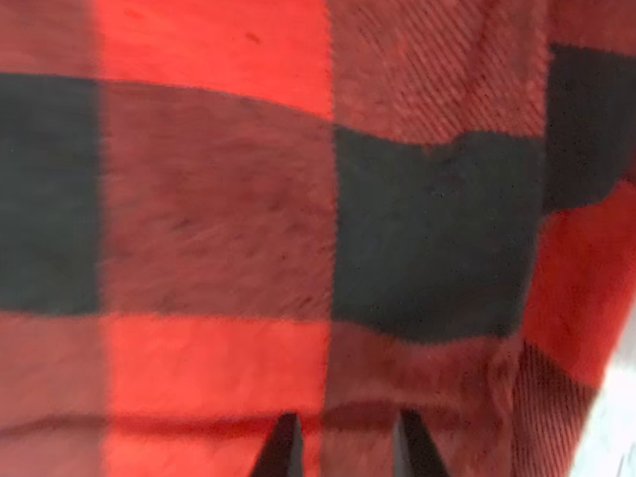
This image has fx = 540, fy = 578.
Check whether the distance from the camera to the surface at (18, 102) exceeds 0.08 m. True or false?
true

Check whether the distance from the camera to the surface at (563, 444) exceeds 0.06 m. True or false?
true

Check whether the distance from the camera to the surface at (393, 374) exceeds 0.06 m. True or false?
true

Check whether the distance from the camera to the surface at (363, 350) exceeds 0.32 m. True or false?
false

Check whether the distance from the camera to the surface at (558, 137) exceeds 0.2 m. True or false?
false

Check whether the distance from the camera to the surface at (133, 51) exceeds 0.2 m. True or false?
false

